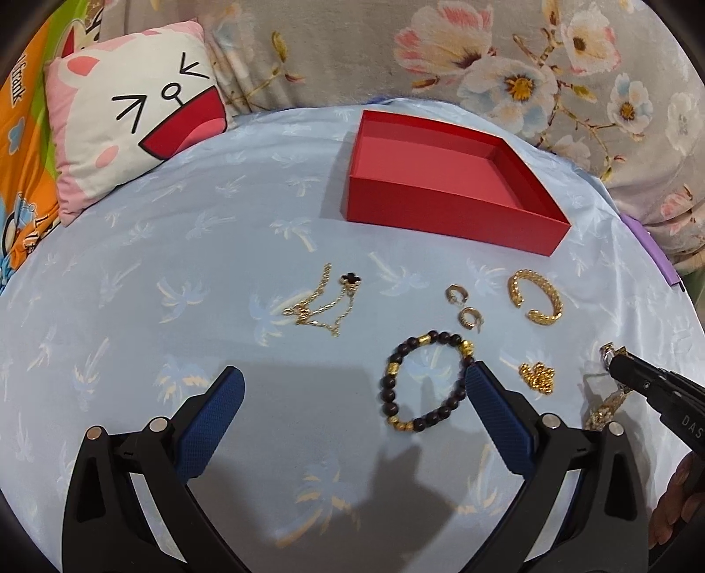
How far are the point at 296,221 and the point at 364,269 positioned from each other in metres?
0.09

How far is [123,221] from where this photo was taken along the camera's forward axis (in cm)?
23.1

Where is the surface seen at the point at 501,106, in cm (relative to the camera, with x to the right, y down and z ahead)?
(30.6, -37.0, 40.7)

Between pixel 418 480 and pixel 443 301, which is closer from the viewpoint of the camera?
pixel 418 480

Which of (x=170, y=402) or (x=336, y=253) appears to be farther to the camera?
(x=336, y=253)

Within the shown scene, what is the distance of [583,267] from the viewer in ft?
0.83

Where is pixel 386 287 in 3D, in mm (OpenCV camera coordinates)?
(25, 1, 200)

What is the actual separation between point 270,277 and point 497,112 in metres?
0.56

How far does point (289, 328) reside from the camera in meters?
0.17

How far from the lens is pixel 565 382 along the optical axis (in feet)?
0.49

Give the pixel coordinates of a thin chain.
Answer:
(328,309)

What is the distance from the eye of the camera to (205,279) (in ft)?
0.62

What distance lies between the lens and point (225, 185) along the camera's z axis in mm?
288

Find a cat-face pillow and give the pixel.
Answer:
(137, 119)

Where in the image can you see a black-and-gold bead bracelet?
(390, 397)

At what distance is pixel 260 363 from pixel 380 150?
34.5cm

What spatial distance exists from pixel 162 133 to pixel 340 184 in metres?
0.31

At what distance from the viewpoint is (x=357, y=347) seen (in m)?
0.16

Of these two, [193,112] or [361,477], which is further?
[193,112]

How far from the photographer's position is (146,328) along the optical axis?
15.2 cm
